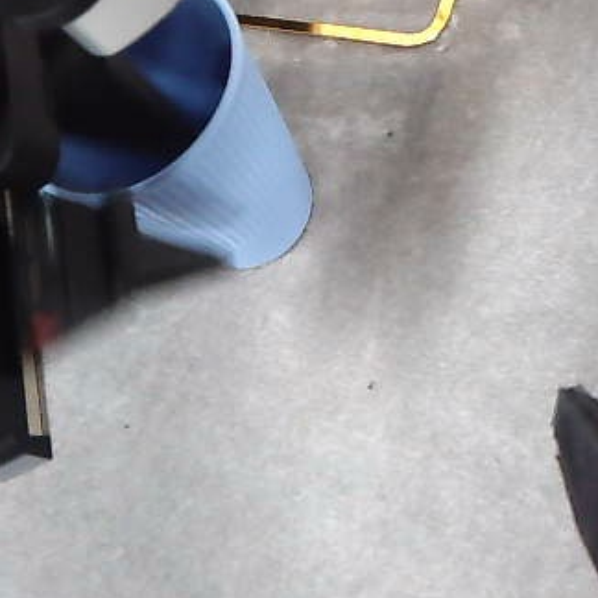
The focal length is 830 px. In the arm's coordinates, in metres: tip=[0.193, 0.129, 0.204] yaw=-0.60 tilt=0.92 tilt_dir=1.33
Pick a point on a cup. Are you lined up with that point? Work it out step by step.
Cup: pixel (231, 167)
Where the gripper would land if lowered straight down: (501, 544)
Offset right in the image: about -0.054 m
Offset up in the image: about 0.105 m
Image right, in the arm's axes = (cos(yaw), sin(yaw)) = (cos(-0.60), sin(-0.60)) = (0.825, -0.565)
Image up, in the arm's axes = (-sin(yaw), cos(yaw)) = (0.565, 0.825)
Move = offset right * image right + offset up * image up = -0.054 * (0.825, -0.565) + 0.105 * (0.565, 0.825) = (0.015, 0.117) m
Goal = tip + move = (0.193, 0.129) + (0.015, 0.117) = (0.208, 0.246) m
Length of the move = sqrt(0.015^2 + 0.117^2) = 0.118 m
Lined up (within 0.02 m)? 0.118 >= 0.02, so no
